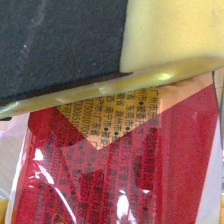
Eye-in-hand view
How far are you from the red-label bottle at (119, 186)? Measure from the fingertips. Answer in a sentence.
From the fingertips, the distance to the red-label bottle at (119, 186) comes to 3.4 cm.
